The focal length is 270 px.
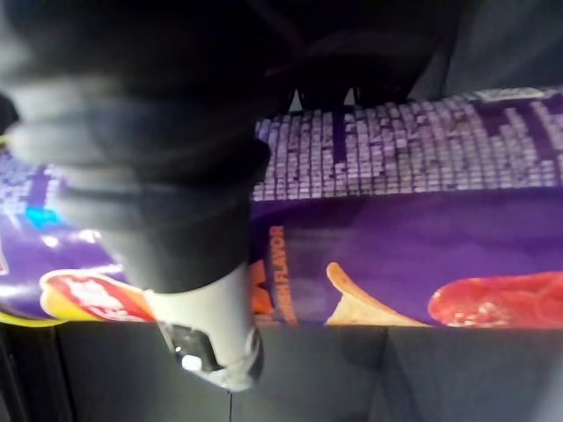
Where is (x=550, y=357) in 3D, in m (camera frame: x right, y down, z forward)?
(0.125, 0.062, 0.117)

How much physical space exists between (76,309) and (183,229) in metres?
0.07

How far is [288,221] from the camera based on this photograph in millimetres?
72

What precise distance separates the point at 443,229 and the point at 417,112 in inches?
1.38

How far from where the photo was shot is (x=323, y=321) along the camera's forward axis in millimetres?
82

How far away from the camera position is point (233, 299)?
0.07 metres

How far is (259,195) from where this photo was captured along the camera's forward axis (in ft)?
0.24

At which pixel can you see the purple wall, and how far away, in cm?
(396, 229), 6.9 cm

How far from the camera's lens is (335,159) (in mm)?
74

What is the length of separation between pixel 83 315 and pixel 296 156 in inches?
3.52

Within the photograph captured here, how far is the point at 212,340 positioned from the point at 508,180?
8.6 cm

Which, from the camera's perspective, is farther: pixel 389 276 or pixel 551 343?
pixel 551 343

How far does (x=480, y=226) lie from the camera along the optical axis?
66 millimetres

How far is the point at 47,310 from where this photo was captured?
9.3 cm

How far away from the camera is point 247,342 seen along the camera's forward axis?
0.256 feet

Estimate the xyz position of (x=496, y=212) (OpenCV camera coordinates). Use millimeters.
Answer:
(55, -2, 65)

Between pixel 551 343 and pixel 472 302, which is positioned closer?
pixel 472 302
